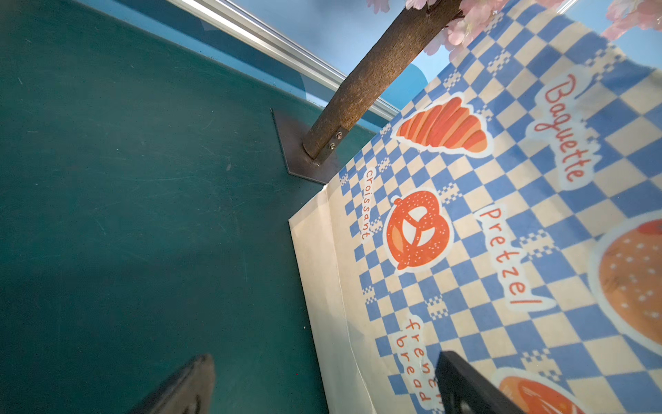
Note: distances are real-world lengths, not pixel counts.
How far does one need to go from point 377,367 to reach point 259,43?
1.434ft

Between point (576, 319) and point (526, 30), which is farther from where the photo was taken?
point (526, 30)

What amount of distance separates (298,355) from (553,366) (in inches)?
7.41

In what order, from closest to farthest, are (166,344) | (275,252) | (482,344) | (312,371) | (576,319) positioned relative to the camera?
(576,319) → (482,344) → (166,344) → (312,371) → (275,252)

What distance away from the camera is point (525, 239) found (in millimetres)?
118

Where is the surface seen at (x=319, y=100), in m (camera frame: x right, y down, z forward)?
(-0.015, -0.252, 0.522)

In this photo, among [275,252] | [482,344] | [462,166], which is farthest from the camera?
[275,252]

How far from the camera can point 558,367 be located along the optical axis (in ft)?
0.33

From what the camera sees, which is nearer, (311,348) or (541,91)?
(541,91)

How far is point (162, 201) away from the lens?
0.709 feet

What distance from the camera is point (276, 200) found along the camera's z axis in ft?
1.00

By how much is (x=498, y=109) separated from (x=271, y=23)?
0.40 meters

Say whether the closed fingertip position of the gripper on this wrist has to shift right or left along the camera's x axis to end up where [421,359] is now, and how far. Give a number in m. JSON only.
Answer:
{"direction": "right", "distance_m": 0.060}

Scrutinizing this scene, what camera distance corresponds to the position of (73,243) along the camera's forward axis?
16.5cm

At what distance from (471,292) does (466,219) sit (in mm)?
40

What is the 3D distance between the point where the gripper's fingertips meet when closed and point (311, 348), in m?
0.16

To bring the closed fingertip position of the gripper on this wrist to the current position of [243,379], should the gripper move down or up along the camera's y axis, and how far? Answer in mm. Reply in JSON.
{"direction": "down", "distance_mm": 71}

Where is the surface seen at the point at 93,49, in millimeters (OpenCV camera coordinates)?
(-250, -173, 249)

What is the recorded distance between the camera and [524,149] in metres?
0.12

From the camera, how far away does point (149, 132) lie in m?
0.24

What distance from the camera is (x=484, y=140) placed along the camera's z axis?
0.461 ft

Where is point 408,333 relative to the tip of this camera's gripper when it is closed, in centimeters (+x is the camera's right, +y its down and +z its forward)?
(5.4, 2.0, 5.8)

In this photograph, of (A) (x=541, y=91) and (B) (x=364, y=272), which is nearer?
(A) (x=541, y=91)

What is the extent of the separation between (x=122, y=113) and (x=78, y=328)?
19.4 centimetres

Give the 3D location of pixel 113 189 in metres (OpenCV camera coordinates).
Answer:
(-0.181, -0.025, 0.197)

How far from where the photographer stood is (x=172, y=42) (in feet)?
1.09

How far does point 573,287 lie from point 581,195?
1.55 inches
